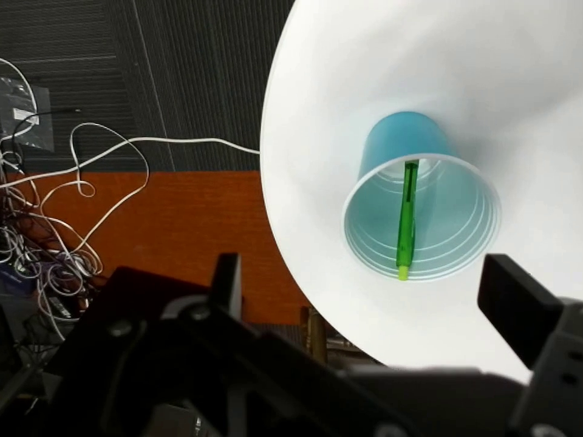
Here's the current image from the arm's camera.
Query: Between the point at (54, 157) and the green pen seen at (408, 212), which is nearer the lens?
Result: Closer: the green pen seen at (408, 212)
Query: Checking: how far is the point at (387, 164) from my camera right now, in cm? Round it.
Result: Maybe 26 cm.
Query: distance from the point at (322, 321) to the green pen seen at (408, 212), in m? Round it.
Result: About 0.76 m apart.
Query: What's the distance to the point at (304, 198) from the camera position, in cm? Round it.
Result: 41 cm or so.
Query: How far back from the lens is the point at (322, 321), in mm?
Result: 1036 mm, roughly.
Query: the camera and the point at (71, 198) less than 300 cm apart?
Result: Yes
